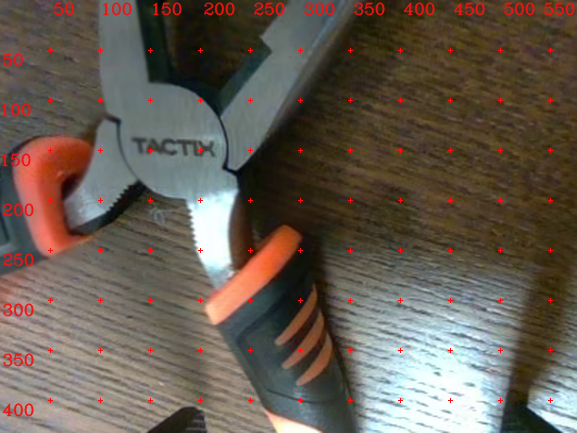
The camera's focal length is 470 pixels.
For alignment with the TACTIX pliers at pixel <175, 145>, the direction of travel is left.
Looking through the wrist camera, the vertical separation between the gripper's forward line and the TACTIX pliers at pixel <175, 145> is 58 millimetres up.
